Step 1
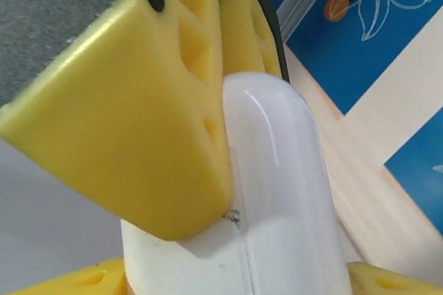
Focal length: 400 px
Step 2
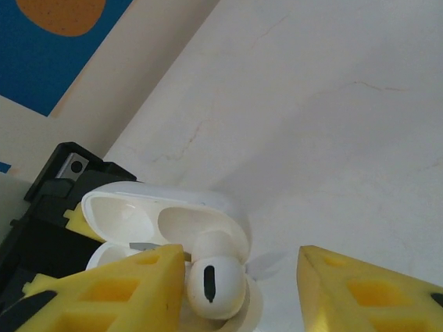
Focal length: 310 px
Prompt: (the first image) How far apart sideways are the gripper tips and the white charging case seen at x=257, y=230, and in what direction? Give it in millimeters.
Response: Right: 3 millimeters

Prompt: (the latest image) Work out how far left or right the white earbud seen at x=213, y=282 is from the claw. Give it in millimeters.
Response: Left: 8 millimeters

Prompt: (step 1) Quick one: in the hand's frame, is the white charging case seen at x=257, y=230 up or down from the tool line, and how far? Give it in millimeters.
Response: Up: 25 millimeters

